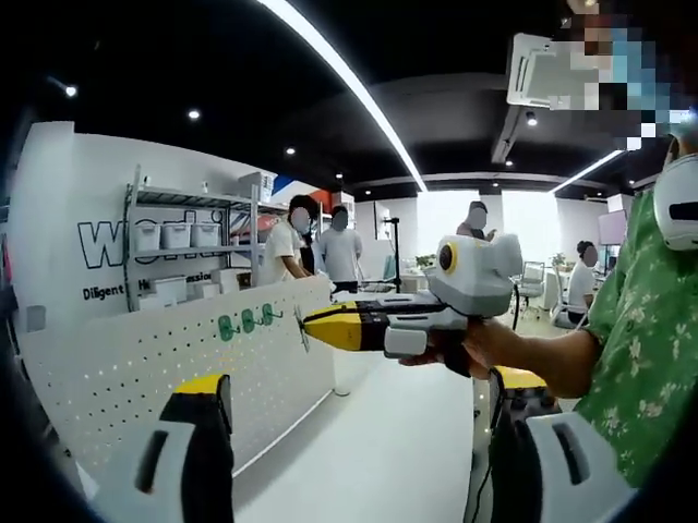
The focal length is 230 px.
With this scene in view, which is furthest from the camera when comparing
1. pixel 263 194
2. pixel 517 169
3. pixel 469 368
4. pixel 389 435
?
pixel 517 169

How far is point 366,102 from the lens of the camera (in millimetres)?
1758

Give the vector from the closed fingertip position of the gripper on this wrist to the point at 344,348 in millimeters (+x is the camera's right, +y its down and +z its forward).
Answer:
(-7, 14, 51)

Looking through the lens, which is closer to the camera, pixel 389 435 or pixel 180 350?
pixel 180 350

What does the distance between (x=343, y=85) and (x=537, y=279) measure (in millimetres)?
4118

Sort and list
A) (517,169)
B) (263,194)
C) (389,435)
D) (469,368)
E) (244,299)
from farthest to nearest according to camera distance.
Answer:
(517,169)
(263,194)
(389,435)
(244,299)
(469,368)

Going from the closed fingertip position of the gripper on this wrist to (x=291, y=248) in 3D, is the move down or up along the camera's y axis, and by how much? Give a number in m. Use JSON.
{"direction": "up", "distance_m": 0.199}

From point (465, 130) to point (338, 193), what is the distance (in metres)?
3.347

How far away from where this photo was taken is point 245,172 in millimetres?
3024

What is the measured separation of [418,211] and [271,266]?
4994 mm

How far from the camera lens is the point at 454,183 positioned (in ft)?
17.351

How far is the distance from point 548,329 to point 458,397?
124.46 inches

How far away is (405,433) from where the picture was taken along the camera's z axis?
442mm

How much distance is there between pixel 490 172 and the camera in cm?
410.8

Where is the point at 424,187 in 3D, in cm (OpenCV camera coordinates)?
(157.8, -184.0, 496.4)

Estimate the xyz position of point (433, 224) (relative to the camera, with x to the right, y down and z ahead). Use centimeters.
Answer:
(200.9, -110.8, 573.5)

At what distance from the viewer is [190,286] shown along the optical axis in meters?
2.180

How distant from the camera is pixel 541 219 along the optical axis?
4424 millimetres

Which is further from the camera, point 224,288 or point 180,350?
point 224,288

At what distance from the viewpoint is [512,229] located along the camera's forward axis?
4.807 m

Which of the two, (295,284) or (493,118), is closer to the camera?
(295,284)

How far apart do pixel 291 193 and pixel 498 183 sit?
489.5cm

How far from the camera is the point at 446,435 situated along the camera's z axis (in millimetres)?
411

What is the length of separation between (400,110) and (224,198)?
249.1 centimetres

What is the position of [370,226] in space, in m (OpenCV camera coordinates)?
(0.367, -1.115, 6.161)

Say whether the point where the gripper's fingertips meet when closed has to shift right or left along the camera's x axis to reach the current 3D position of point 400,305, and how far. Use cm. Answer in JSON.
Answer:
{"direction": "right", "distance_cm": 4.3}

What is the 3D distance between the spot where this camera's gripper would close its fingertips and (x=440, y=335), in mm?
80
